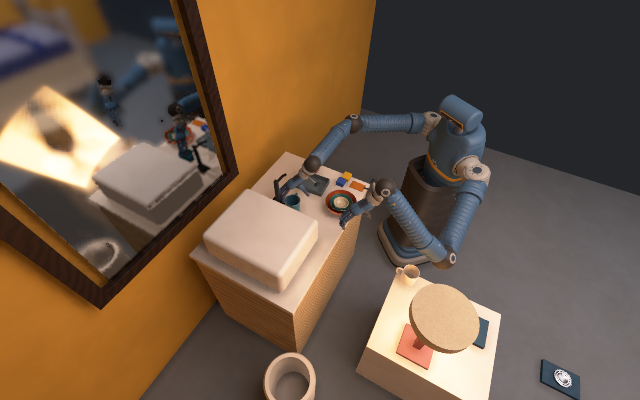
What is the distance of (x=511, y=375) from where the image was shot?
2.013 meters

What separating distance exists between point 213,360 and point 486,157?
10.682 ft

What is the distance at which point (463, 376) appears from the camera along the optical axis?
146.8 cm

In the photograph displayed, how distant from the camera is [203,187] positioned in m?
1.599

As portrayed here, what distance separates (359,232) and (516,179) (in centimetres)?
181.6

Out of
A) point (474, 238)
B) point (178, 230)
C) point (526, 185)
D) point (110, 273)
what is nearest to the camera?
point (110, 273)

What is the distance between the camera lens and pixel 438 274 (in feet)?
8.096

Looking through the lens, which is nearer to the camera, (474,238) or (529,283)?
(529,283)

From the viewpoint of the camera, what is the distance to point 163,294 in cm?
170.4

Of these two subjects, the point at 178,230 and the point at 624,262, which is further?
the point at 624,262

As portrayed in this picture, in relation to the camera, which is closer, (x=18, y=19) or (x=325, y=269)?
(x=18, y=19)

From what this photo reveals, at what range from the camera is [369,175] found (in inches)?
124.82

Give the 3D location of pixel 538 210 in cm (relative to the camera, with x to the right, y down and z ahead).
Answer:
(207.0, 9.9, 292.3)

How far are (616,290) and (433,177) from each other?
6.169 ft

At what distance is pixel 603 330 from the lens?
2.214 meters

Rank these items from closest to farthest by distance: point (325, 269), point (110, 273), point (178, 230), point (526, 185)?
point (110, 273)
point (178, 230)
point (325, 269)
point (526, 185)

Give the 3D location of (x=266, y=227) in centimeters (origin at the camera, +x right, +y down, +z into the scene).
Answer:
(-25.5, 13.1, 147.3)

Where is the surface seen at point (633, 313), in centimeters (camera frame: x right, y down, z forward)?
(233.8, 84.6, 230.0)

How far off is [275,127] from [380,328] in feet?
4.606

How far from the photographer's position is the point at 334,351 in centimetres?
208.1

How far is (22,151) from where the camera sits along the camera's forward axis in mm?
851

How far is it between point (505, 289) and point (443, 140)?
55.67 inches

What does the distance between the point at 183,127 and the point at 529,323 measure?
258.9 centimetres
